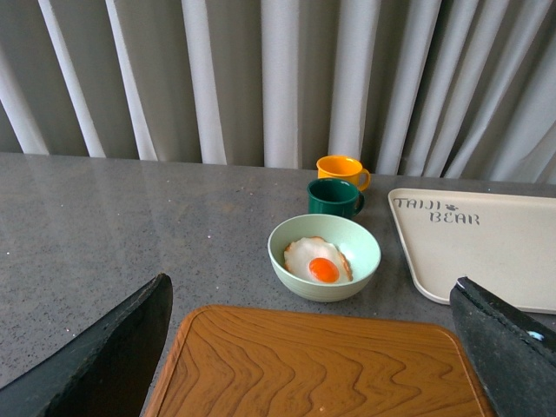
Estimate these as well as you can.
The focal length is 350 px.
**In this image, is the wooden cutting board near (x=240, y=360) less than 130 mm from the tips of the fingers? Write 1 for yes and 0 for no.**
0

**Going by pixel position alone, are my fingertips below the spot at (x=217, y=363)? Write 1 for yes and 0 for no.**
0

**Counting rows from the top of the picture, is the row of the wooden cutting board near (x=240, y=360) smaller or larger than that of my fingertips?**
larger

